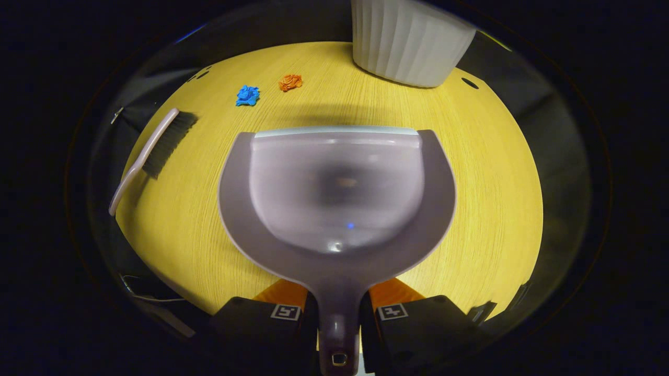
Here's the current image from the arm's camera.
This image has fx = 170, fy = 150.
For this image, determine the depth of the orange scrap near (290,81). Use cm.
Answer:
20.4
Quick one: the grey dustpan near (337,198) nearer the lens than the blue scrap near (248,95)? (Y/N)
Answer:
Y
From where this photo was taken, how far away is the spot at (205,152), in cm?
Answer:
18.8
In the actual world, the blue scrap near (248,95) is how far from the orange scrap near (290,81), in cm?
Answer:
7.2
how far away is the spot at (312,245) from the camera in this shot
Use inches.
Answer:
5.9
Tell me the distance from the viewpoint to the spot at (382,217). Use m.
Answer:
0.156
